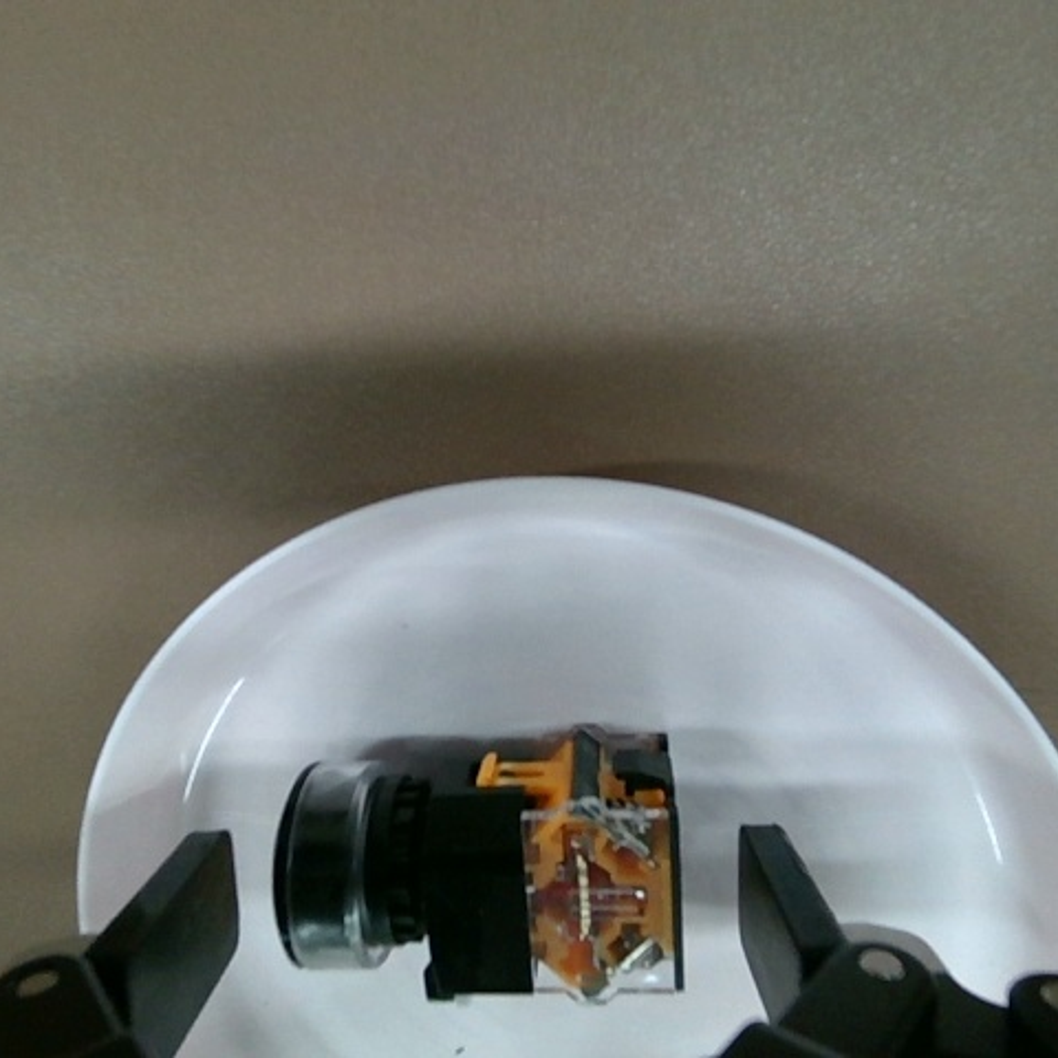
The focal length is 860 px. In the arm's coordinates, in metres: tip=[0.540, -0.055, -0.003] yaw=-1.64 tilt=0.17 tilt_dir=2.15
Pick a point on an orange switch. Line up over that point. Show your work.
Orange switch: at (486, 882)
Going straight down, the gripper lands at: (486, 842)
Offset right in the image: about 0.004 m
Offset up in the image: about 0.008 m, ignoring height (the point only appears below the landing spot because of the viewpoint)
Image right, in the arm's axes = (cos(yaw), sin(yaw)) = (cos(-1.64), sin(-1.64)) = (-0.069, -0.998)
Image up, in the arm's axes = (-sin(yaw), cos(yaw)) = (0.998, -0.069)
Move = offset right * image right + offset up * image up = 0.004 * (-0.069, -0.998) + 0.008 * (0.998, -0.069) = (0.008, -0.005) m
Target = tip + move = (0.540, -0.055) + (0.008, -0.005) = (0.548, -0.060) m
Length of the move = sqrt(0.008^2 + (-0.005)^2) = 0.009 m
Lined up to begin with (within 0.02 m)? 0.009 < 0.02, so yes
